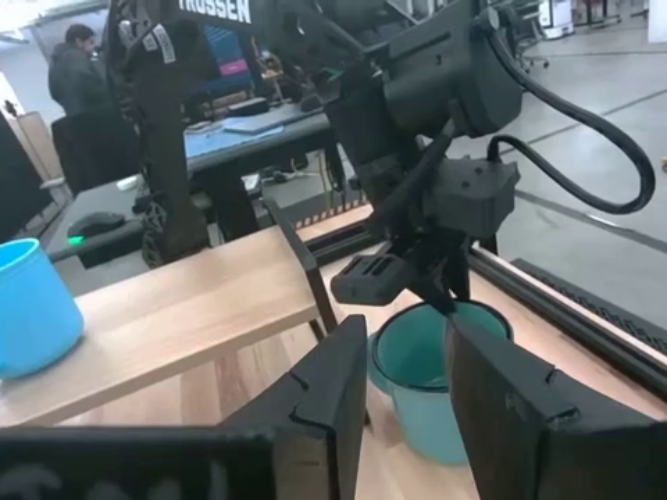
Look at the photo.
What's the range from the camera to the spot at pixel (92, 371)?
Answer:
~14.2 inches.
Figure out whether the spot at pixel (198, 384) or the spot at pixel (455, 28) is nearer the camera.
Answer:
The spot at pixel (455, 28).
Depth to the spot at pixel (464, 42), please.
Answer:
~9.7 inches.
